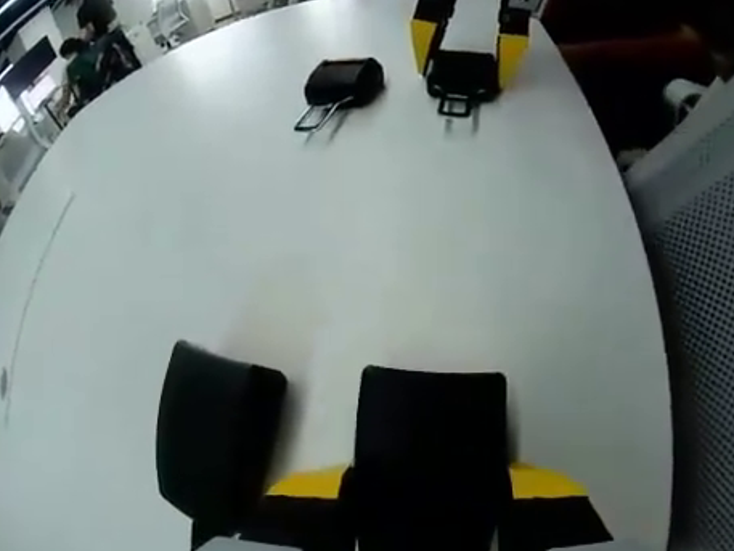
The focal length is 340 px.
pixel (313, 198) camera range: 19.4 cm
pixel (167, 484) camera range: 10.9 cm
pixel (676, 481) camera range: 9.7 cm
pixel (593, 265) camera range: 14.4 cm
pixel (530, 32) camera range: 27.9 cm
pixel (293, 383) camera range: 14.6 cm
